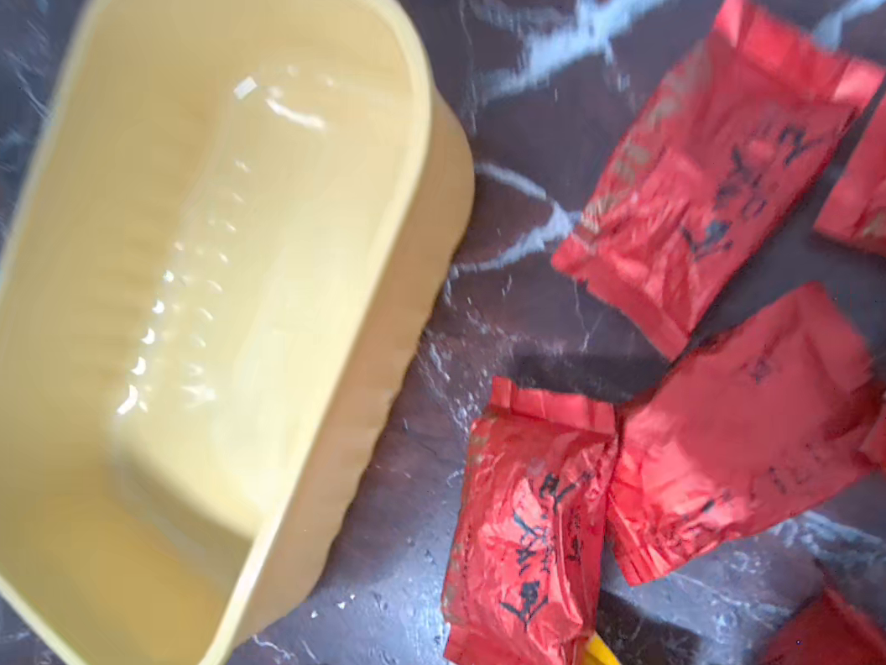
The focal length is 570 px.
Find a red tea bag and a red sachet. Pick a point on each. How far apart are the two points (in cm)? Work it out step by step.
Red tea bag: pixel (742, 438), depth ≈ 17.1 cm
Red sachet: pixel (726, 148), depth ≈ 17.3 cm
Offset across the image ≈ 8.2 cm
Depth offset = 17.3 − 17.1 = 0.2 cm
Straight-line distance = √(offset across the image² + depth offset²) = √(8.2² + 0.2²) = 8.2 cm
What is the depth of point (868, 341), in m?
0.18
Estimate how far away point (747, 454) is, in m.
0.17
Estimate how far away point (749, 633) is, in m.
0.19
